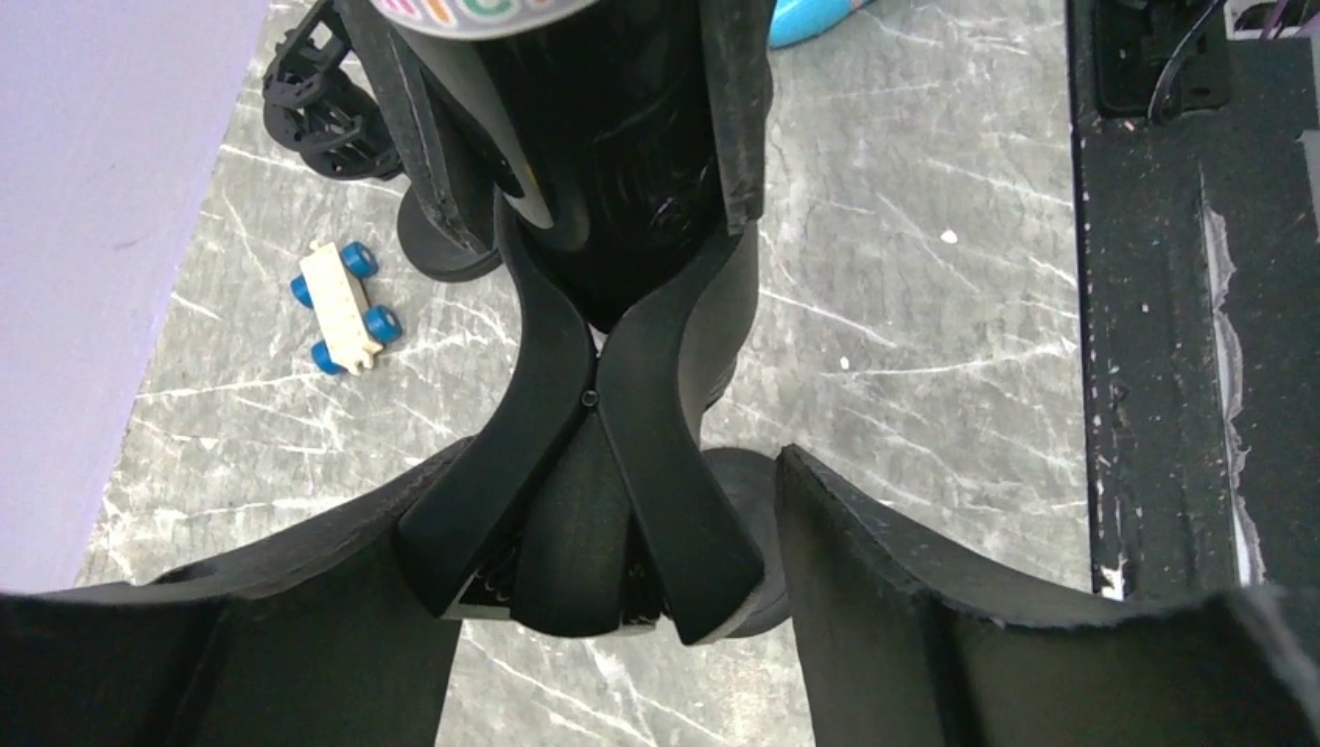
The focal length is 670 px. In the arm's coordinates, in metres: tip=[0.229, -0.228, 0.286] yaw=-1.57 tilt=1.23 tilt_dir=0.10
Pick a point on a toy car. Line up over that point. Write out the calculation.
Toy car: at (360, 327)
Where the gripper would land: (630, 456)
Gap right in the picture ≈ -0.287 m
Gap up in the picture ≈ 0.157 m
Picture right, in the arm's axes = (cos(yaw), sin(yaw)) = (cos(-1.57), sin(-1.57)) = (0.001, -1.000)
Picture up, in the arm's axes = (-sin(yaw), cos(yaw)) = (1.000, 0.001)
Move = gap right * picture right + gap up * picture up = -0.287 * (0.001, -1.000) + 0.157 * (1.000, 0.001) = (0.157, 0.287) m
Target = tip + move = (0.229, -0.228) + (0.157, 0.287) = (0.386, 0.059) m
Length of the move = sqrt(0.157^2 + 0.287^2) = 0.327 m
Lined up already (within 0.02 m)? 0.327 >= 0.02, so no
